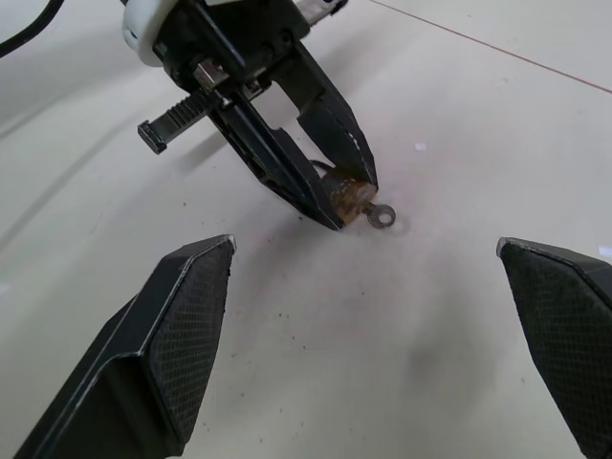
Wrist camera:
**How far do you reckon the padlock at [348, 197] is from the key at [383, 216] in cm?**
Roughly 1.7 cm.

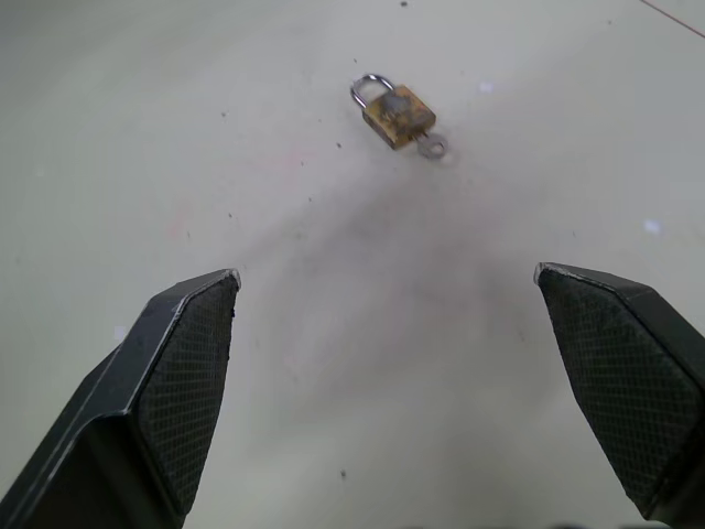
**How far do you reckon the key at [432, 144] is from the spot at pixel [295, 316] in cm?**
Roughly 9.1 cm.

